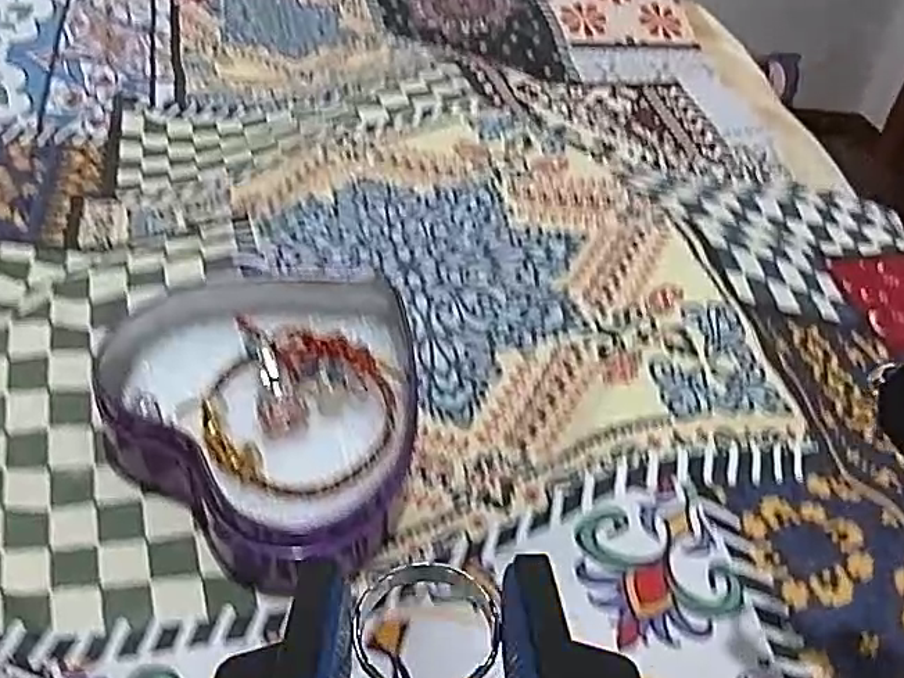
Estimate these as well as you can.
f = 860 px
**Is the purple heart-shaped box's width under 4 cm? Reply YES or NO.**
NO.

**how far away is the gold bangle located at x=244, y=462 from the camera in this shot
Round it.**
24 cm.

